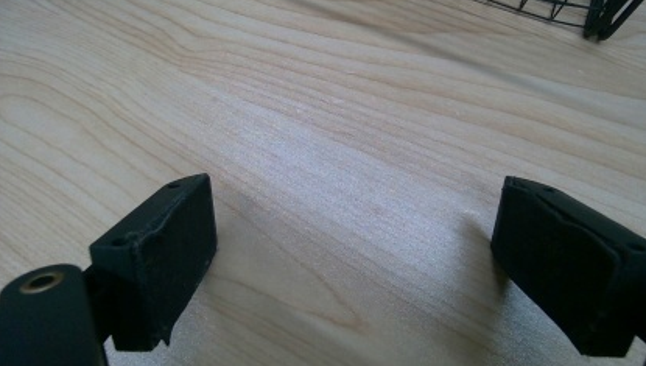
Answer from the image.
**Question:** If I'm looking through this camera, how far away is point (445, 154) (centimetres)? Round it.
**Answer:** 11 centimetres, roughly.

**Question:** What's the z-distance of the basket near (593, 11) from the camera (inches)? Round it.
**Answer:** I'd say 6 inches.

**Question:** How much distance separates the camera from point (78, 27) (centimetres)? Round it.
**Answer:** Point (78, 27) sits about 14 centimetres away.

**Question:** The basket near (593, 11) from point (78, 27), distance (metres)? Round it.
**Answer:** Roughly 0.22 metres in a straight line.

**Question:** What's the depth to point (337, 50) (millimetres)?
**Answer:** Estimated at 136 millimetres.

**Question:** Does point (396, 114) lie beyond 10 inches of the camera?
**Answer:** No

